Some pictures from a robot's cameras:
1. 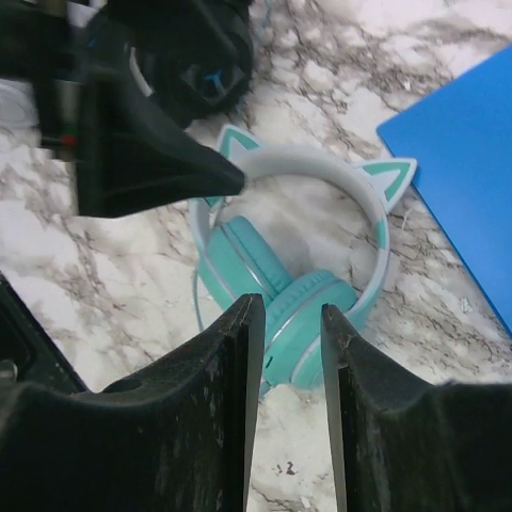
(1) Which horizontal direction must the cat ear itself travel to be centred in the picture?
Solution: Left.
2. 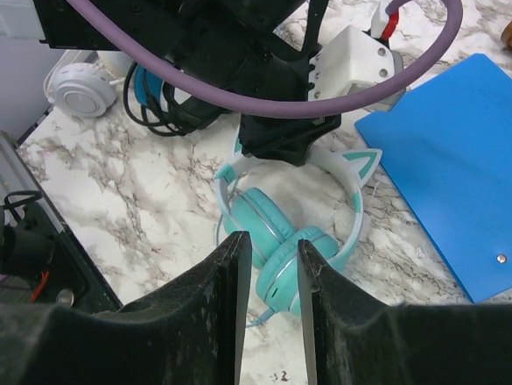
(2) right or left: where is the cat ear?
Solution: Right.
